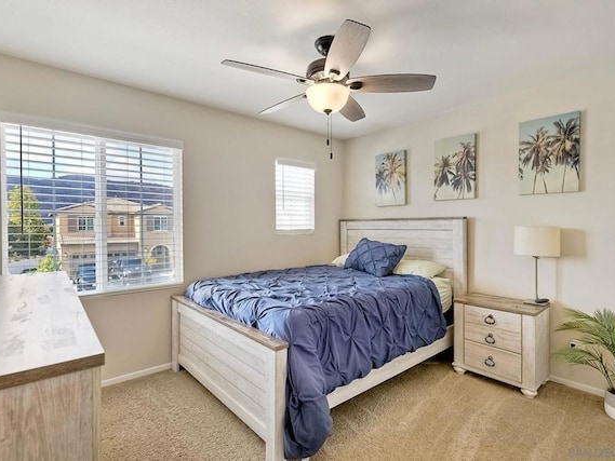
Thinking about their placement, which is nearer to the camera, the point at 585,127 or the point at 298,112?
the point at 585,127

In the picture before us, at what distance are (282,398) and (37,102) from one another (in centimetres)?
267

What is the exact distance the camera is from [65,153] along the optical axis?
2528 mm

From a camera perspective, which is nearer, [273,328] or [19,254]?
[273,328]

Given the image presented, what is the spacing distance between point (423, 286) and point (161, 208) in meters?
2.43

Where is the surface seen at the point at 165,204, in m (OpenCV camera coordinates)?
(-1.28, -0.24, 3.02)

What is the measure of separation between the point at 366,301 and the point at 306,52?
1.77 m

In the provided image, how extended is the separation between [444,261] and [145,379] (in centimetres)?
298

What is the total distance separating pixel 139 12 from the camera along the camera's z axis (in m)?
1.83

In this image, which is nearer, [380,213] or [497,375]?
[497,375]

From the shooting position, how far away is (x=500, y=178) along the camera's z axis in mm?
2984

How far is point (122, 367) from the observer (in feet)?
9.09

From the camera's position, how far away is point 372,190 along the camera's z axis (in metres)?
4.16

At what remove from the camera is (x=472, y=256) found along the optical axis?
3189 millimetres

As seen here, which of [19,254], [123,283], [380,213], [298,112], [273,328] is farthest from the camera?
[380,213]

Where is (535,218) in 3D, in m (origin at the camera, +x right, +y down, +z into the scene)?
(1.95, -0.10, 2.77)

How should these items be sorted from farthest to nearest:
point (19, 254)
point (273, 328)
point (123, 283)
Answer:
point (123, 283) → point (19, 254) → point (273, 328)

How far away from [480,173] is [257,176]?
226 cm

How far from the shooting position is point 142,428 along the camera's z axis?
2.16m

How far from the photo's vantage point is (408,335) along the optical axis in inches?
99.5

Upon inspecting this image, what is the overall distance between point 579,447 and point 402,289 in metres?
1.37

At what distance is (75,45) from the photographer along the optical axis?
7.14ft

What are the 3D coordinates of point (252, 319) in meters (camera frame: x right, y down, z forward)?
(-0.35, 0.57, 2.11)
